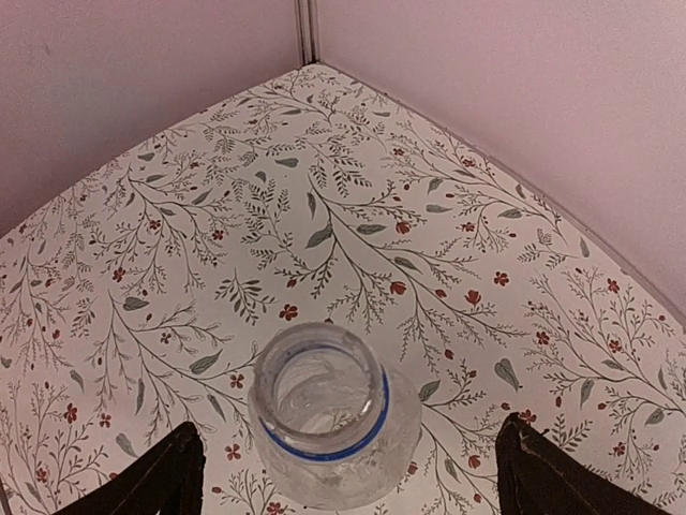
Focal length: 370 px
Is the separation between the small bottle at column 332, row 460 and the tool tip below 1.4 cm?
Nope
